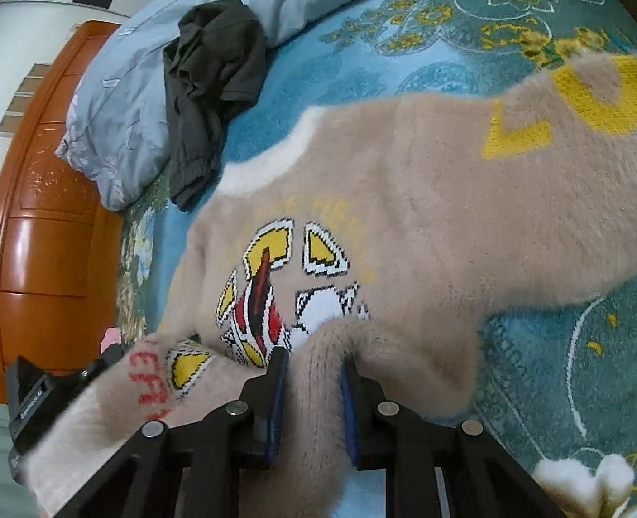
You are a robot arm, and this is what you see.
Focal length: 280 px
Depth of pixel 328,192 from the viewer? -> 20.6 cm
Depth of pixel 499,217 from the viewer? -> 12.0 cm
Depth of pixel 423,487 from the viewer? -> 4.2 cm
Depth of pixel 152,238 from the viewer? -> 57.5 cm
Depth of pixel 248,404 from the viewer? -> 7.7 cm
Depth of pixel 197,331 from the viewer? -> 30.6 cm
